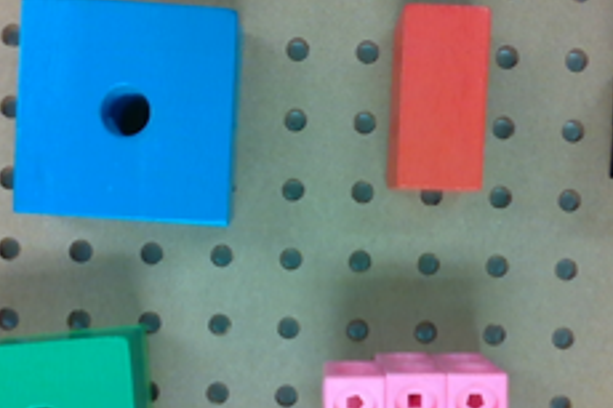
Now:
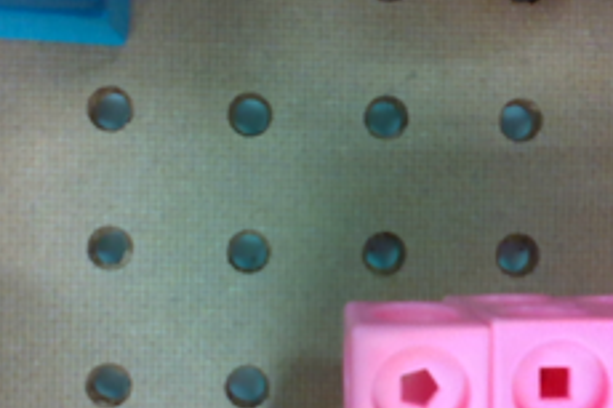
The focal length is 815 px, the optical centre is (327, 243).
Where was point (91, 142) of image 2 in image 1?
[212, 272]
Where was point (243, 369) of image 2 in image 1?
[284, 387]
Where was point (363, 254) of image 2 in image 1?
[347, 330]
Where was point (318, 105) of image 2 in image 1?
[325, 255]
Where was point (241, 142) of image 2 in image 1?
[286, 273]
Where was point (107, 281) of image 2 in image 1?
[218, 341]
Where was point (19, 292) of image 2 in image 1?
[175, 346]
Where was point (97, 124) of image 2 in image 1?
[214, 262]
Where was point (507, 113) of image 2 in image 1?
[422, 260]
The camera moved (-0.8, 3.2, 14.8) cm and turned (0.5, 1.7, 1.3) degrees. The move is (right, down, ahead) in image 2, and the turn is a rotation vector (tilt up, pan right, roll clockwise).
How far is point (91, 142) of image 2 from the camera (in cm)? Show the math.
In image 1: (212, 272)
Lens distortion: small
Corrected for the turn = (212, 272) rotated by (-0.5, -1.7, -1.3) degrees = (188, 282)
Shift in y = 282 - 142 = 140 px
Pixels from centre = 282 - 243 = 39 px
Depth = (focal length * move down - pixels from centre * move ahead) / shift = (815 * 3.2 - 39 * 14.8) / 140 = (2608 - 577.2) / 140 = 2030.8 / 140 = 14.5 cm
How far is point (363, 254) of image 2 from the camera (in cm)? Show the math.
In image 1: (347, 330)
Lens distortion: small
Corrected for the turn = (347, 330) rotated by (-0.5, -1.7, -1.3) degrees = (325, 337)
Shift in y = 337 - 254 = 83 px
Pixels from centre = 337 - 243 = 94 px
Depth = (focal length * move down - pixels from centre * move ahead) / shift = (815 * 3.2 - 94 * 14.8) / 83 = (2608 - 1391.2) / 83 = 1216.8 / 83 = 14.7 cm
